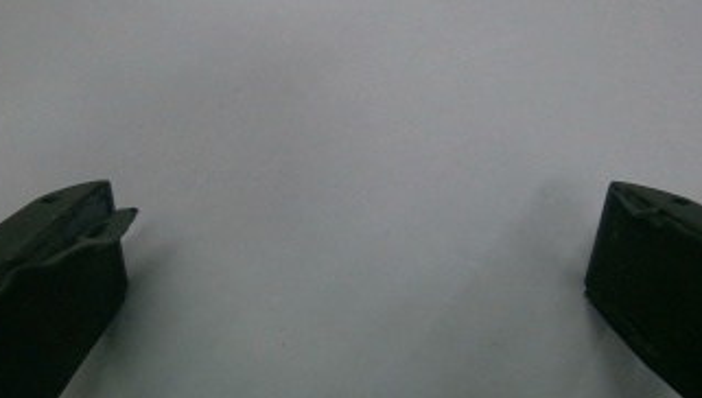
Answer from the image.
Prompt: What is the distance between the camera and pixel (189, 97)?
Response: 4.5 in.

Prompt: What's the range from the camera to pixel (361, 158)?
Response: 4.4 in.

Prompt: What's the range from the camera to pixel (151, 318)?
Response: 3.7 in.

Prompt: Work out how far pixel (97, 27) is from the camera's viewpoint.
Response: 4.7 in.

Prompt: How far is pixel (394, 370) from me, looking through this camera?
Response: 3.7 in.

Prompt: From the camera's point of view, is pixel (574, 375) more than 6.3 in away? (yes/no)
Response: No.

